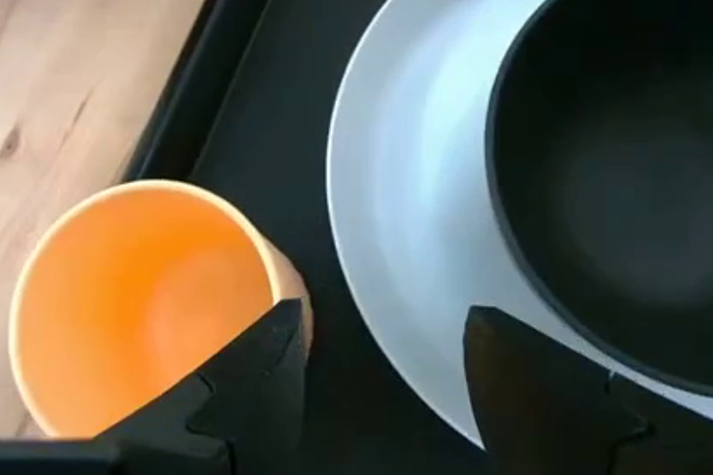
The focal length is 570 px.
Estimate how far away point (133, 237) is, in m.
0.22
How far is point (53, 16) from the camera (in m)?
0.33
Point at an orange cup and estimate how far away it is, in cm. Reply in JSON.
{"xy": [152, 275], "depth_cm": 25.2}
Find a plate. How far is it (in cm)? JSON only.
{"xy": [426, 265], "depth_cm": 26.5}
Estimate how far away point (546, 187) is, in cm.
24.7
